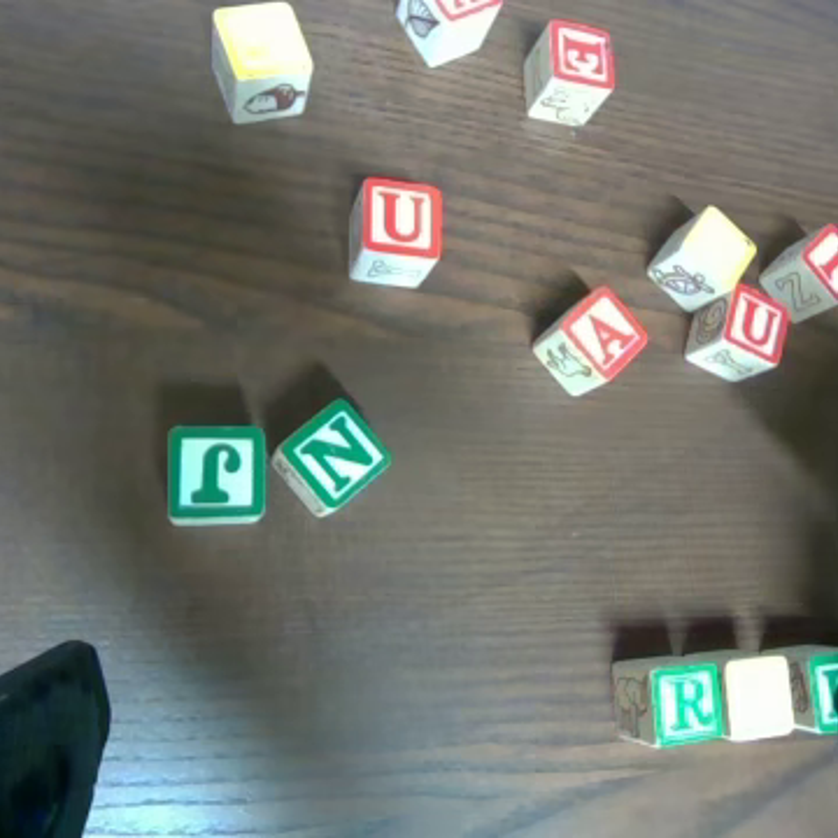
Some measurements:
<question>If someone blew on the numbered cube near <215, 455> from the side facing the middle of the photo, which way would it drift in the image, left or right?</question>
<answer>left</answer>
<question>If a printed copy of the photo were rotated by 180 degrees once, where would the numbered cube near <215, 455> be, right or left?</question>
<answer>right</answer>
